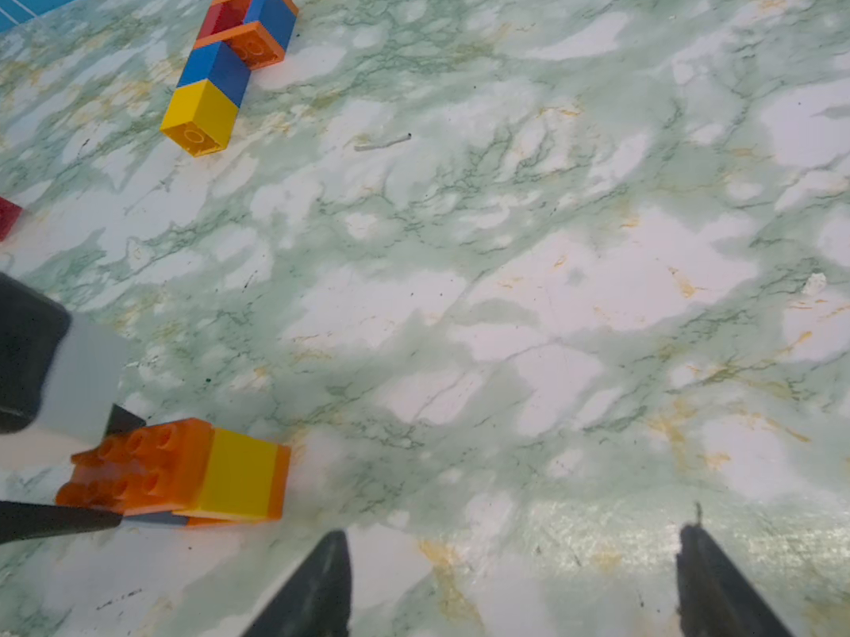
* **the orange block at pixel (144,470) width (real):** 3.4 cm
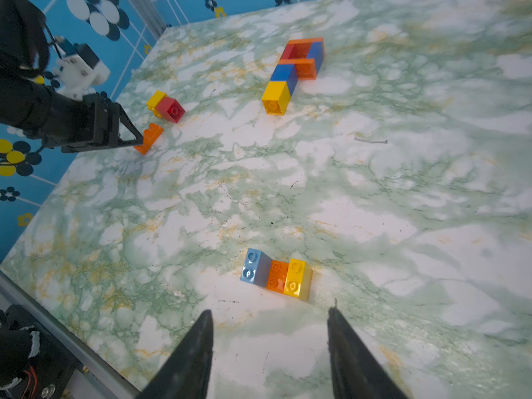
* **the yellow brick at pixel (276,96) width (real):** 4.8 cm
